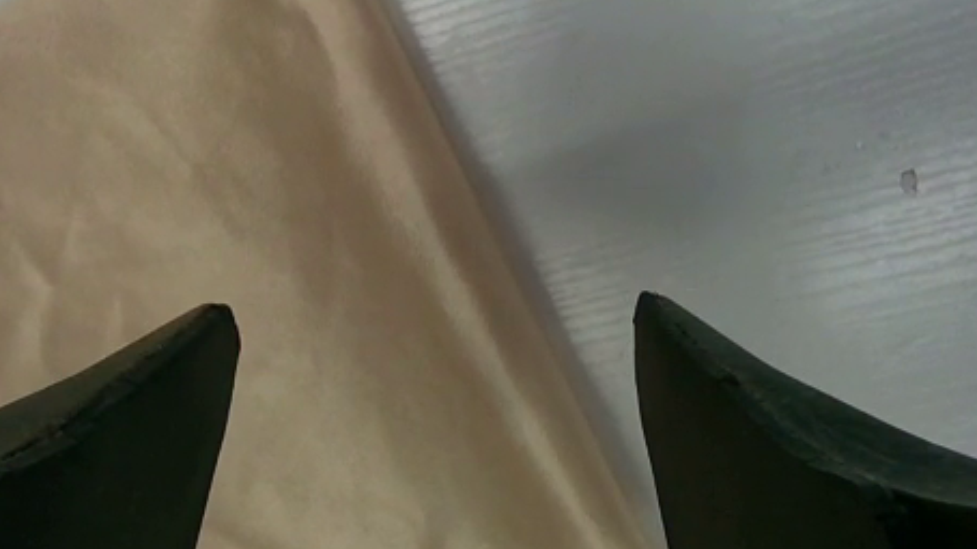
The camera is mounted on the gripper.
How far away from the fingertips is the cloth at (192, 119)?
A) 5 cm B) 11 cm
B
